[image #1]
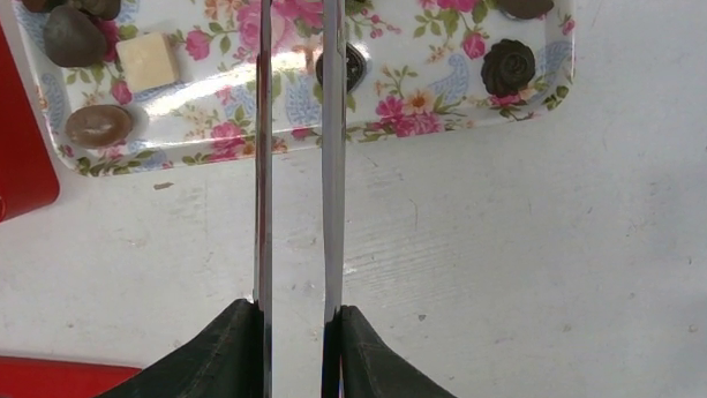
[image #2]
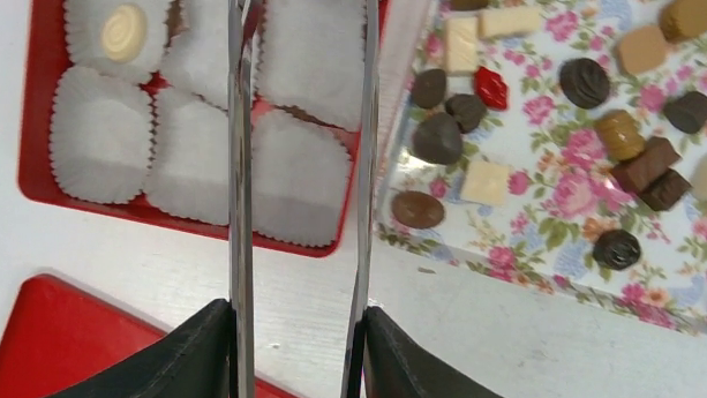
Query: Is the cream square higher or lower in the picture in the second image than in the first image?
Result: lower
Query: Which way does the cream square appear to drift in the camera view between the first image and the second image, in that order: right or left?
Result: right
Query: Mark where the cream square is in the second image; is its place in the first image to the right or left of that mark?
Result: left
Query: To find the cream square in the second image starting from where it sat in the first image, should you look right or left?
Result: right
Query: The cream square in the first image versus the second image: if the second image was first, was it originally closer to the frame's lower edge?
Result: yes
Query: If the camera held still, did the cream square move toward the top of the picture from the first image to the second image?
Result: no
